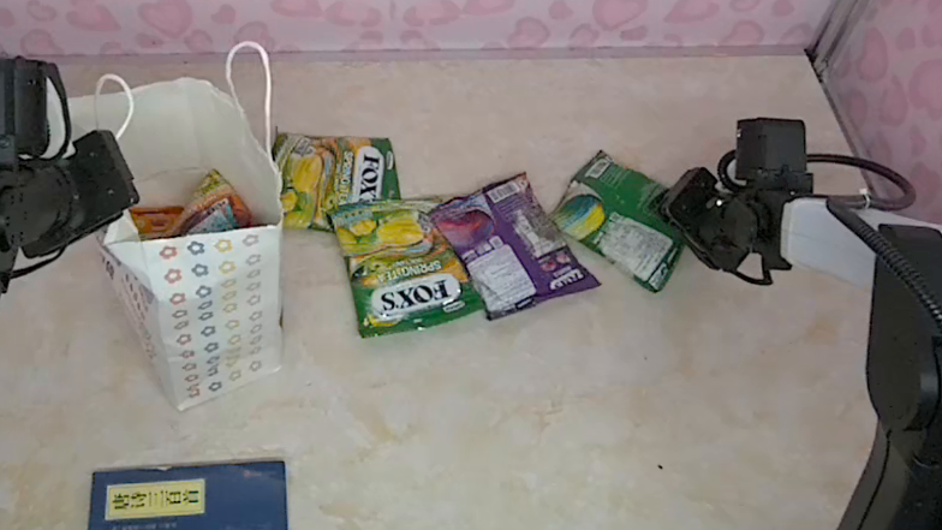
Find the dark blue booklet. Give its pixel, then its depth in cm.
(207, 523), 83.3 cm
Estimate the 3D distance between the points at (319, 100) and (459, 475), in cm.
51.7
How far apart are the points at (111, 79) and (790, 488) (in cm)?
74.4
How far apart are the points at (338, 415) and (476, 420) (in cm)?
14.0
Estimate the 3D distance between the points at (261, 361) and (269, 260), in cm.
20.2
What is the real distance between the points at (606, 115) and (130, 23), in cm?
64.6
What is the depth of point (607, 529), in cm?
84.6
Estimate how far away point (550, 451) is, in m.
0.889
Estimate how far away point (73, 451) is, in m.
0.889
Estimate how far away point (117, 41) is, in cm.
123.4
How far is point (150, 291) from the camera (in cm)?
75.3
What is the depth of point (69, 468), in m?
0.878
